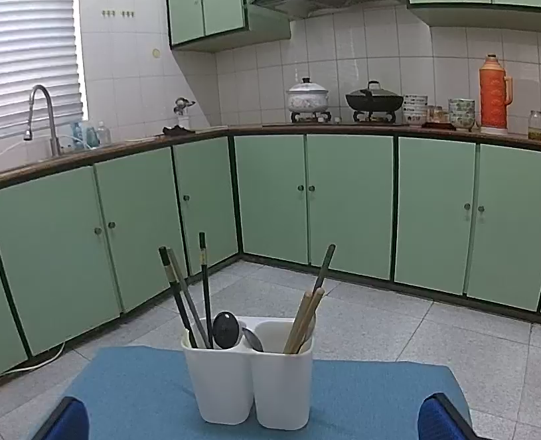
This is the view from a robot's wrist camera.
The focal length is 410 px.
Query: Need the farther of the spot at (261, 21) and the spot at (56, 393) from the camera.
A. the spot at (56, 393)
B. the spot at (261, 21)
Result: B
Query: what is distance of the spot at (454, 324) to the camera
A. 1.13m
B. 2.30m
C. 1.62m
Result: C
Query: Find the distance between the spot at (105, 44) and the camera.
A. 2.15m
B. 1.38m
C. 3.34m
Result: A
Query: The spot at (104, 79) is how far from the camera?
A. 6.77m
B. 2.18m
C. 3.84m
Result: B
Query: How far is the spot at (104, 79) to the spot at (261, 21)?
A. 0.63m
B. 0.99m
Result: B
